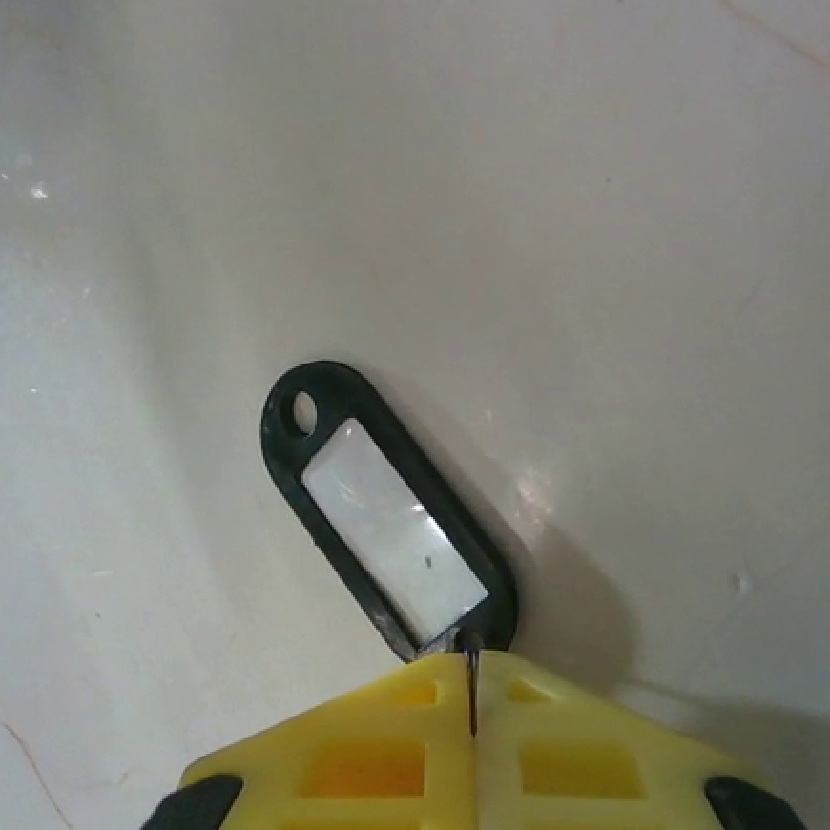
Tip to tip, the black-framed key tag measures about 4.5 centimeters.
The image puts the black-framed key tag at a depth of 10.2 centimeters.
